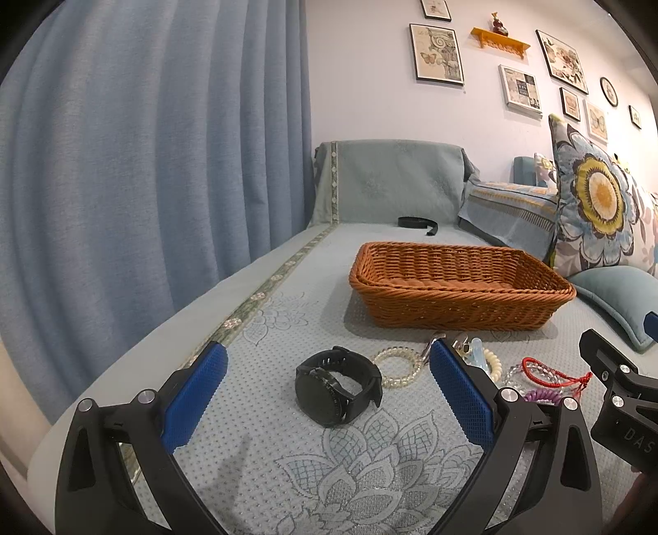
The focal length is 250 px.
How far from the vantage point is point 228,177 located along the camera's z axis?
25.05 inches

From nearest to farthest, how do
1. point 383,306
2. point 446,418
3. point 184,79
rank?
point 446,418, point 383,306, point 184,79

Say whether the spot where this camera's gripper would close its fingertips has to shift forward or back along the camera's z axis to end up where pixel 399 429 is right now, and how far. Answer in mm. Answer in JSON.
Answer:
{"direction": "forward", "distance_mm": 24}

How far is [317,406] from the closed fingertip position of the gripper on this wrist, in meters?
0.071

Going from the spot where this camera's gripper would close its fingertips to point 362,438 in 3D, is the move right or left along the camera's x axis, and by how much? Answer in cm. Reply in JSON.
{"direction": "right", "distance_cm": 2.4}

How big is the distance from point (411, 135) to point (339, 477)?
1.520m

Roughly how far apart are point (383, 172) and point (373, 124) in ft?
1.165

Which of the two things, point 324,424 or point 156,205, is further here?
point 156,205

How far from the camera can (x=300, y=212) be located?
1260 millimetres

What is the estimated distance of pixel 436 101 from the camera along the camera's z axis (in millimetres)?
1137

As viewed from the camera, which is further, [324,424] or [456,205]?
[456,205]

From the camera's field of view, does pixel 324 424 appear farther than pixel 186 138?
No

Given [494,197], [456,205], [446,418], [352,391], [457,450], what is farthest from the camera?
[456,205]

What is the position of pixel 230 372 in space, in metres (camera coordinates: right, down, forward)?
(-0.097, 0.099, 0.224)

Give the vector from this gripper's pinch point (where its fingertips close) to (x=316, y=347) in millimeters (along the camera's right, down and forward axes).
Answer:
(-12, 44, 130)

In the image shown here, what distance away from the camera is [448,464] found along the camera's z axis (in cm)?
11.7

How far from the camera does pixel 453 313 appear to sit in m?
0.249

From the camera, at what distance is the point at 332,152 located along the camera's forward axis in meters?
1.235

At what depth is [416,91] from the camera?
3.740 ft

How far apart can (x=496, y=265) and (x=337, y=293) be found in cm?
27.8

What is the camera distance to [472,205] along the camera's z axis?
1.006 m

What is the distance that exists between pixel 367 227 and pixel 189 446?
3.350 ft

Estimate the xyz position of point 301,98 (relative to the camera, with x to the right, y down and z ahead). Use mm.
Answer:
(-151, -957, 1156)

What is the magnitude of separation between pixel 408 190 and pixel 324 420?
119.7 cm

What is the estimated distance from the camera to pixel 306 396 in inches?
6.69

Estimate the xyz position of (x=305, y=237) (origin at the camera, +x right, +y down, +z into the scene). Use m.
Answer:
(-0.084, -0.128, 0.924)

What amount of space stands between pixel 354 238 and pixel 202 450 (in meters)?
0.755
